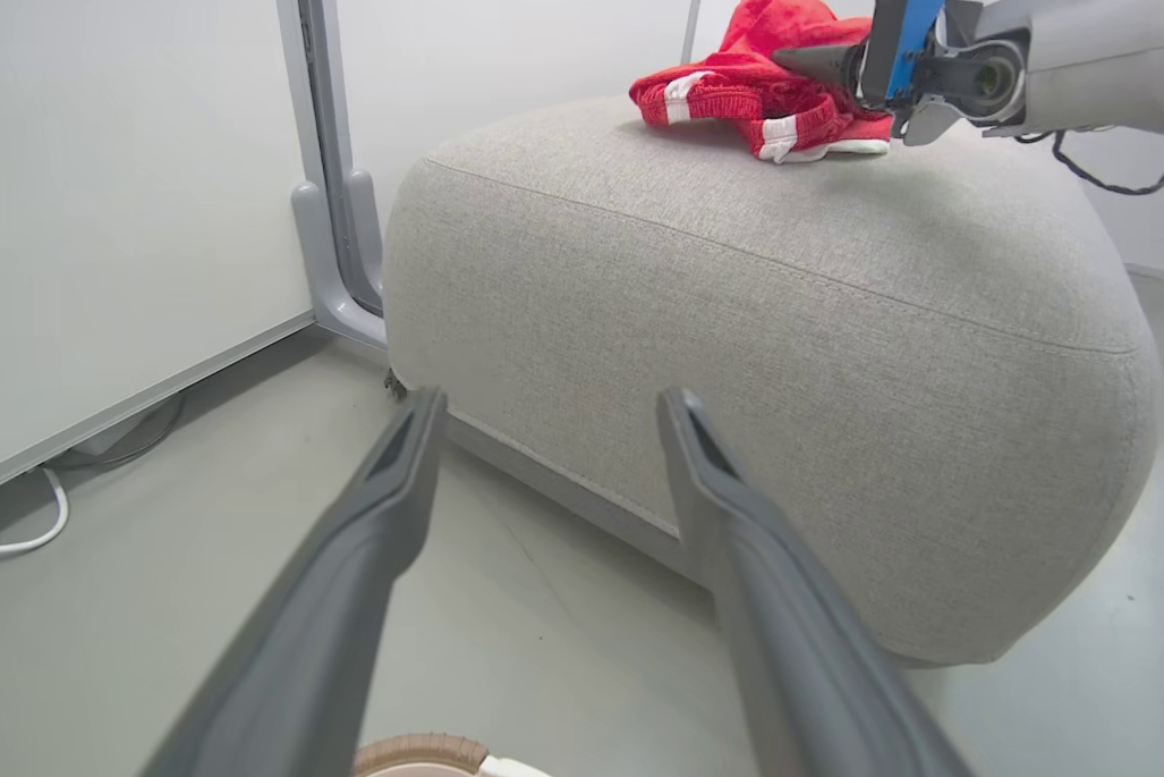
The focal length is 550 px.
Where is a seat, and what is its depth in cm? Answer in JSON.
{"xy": [752, 313], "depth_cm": 32.3}
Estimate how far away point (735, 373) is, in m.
0.34
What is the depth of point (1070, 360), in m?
0.27
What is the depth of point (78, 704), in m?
0.40
